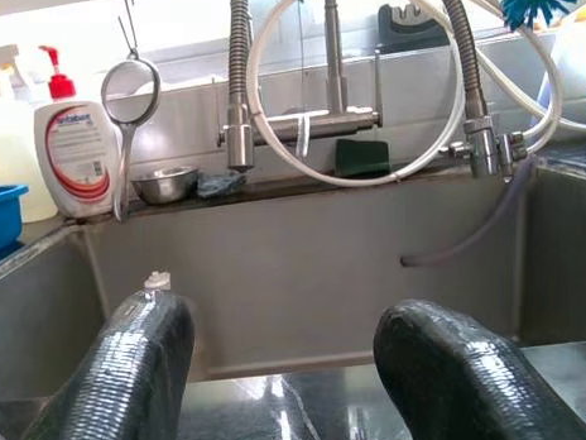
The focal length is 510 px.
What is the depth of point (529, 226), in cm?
56.1
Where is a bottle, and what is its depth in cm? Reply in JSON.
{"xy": [5, 118], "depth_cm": 58.9}
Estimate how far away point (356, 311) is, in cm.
62.7
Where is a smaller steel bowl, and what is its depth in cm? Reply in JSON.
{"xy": [168, 185], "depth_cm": 59.2}
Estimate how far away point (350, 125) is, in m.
0.57
